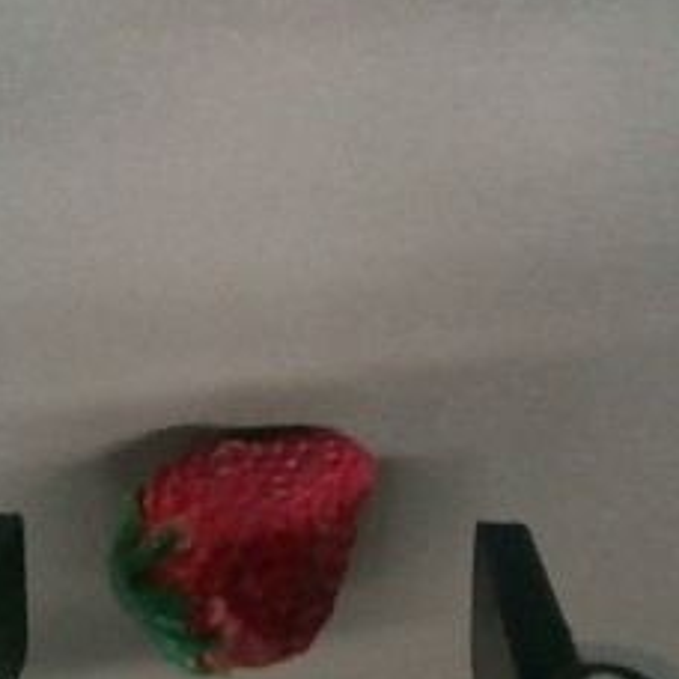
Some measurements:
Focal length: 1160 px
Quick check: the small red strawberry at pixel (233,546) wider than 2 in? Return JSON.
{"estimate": false}
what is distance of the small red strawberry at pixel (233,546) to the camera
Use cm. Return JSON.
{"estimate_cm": 15.0}
